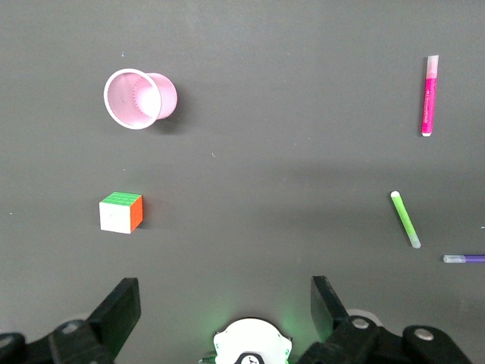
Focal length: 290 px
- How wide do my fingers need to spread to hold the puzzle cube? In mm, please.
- ~78 mm.
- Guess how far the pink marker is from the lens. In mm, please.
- ~484 mm.
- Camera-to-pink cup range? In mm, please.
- ~541 mm.
